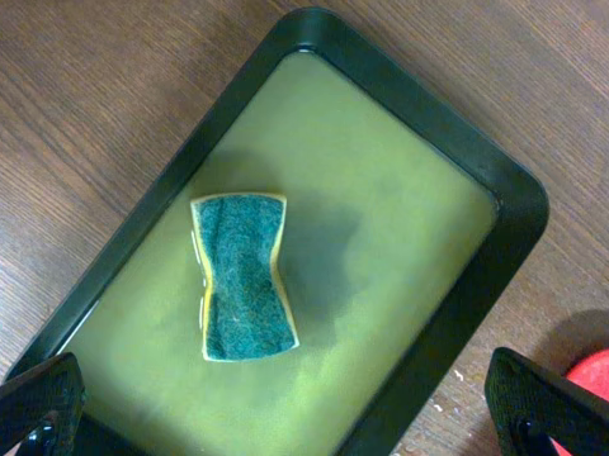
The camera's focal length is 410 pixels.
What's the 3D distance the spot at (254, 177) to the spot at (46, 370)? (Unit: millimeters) 182 mm
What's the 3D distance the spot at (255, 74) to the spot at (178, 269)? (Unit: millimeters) 123 mm
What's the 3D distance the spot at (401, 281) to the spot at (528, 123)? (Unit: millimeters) 140 mm
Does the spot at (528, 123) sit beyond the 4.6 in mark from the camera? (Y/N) Y
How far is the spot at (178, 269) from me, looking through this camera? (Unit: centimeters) 24.3 cm
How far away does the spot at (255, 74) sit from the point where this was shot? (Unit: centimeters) 23.7 cm
